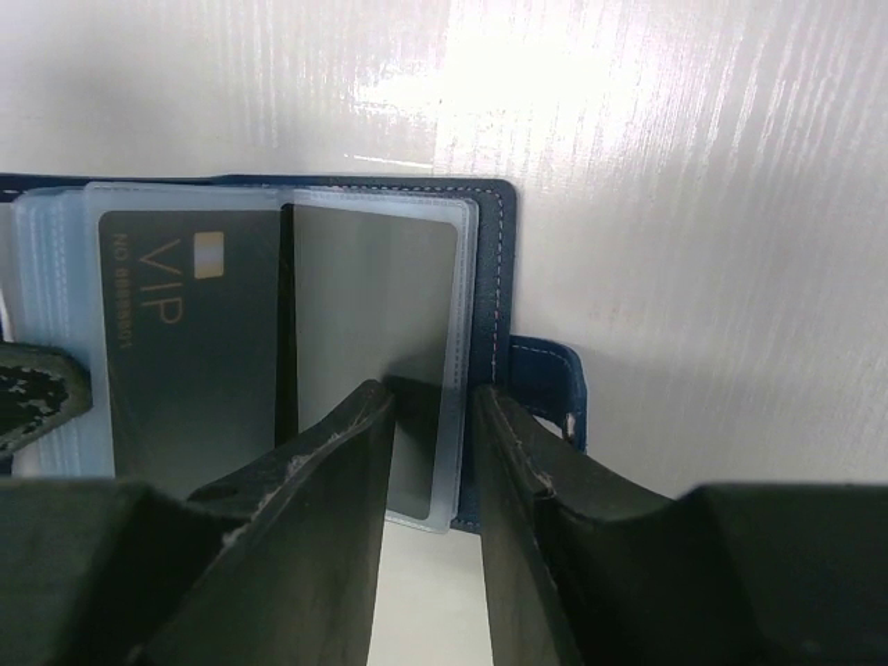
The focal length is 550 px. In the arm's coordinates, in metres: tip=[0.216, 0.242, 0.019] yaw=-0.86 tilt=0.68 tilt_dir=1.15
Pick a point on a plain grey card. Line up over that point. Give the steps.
Plain grey card: at (375, 305)
Spot straight below the gripper: (436, 391)
Offset right in the picture ≈ -0.019 m
Offset up in the picture ≈ 0.023 m
Picture right, in the arm's axes = (cos(yaw), sin(yaw)) = (cos(-0.86), sin(-0.86)) = (0.652, -0.758)
Picture up, in the arm's axes = (-sin(yaw), cos(yaw)) = (0.758, 0.652)
Move = offset right × picture right + offset up × picture up = -0.019 × (0.652, -0.758) + 0.023 × (0.758, 0.652) = (0.005, 0.029) m
Target = tip + move = (0.216, 0.242) + (0.005, 0.029) = (0.221, 0.271) m
Length of the move = √(0.005² + 0.029²) = 0.029 m
Already lined up (within 0.02 m)? 0.029 ≥ 0.02, so no
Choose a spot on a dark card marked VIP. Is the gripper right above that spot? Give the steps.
Dark card marked VIP: at (194, 348)
Spot straight below the gripper: (436, 391)
Offset right in the picture ≈ -0.051 m
Offset up in the picture ≈ 0.016 m
Picture right, in the arm's axes = (cos(yaw), sin(yaw)) = (cos(-0.86), sin(-0.86)) = (0.652, -0.758)
Picture up, in the arm's axes = (-sin(yaw), cos(yaw)) = (0.758, 0.652)
Move = offset right × picture right + offset up × picture up = -0.051 × (0.652, -0.758) + 0.016 × (0.758, 0.652) = (-0.021, 0.049) m
Target = tip + move = (0.216, 0.242) + (-0.021, 0.049) = (0.195, 0.291) m
Length of the move = √((-0.021)² + 0.049²) = 0.053 m
Lined up (within 0.02 m)? 0.053 ≥ 0.02, so no
